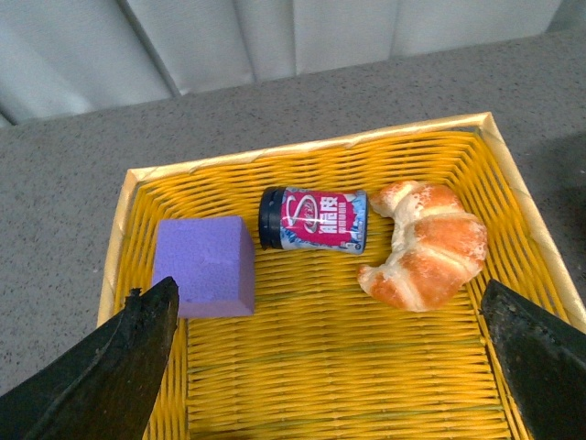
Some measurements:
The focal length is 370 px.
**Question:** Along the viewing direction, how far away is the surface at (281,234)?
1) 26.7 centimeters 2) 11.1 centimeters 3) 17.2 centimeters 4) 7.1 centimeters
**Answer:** 1

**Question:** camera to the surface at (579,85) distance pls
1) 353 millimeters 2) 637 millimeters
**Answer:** 1

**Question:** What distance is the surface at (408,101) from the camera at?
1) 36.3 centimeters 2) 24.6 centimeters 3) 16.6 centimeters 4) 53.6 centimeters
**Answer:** 1

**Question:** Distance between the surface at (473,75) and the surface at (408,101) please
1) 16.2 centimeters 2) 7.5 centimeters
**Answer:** 2

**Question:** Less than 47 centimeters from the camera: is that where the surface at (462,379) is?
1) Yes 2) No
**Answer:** 1

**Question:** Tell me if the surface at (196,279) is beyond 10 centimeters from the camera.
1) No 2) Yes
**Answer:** 2

